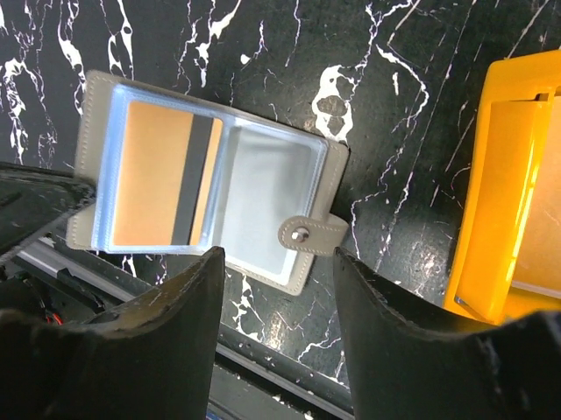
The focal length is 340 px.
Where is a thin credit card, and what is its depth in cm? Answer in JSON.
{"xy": [170, 144], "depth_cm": 19.6}
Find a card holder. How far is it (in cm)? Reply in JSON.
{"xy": [194, 174], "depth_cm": 21.1}
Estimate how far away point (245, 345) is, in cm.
28.4
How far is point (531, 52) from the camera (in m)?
0.149
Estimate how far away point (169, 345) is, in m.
0.076
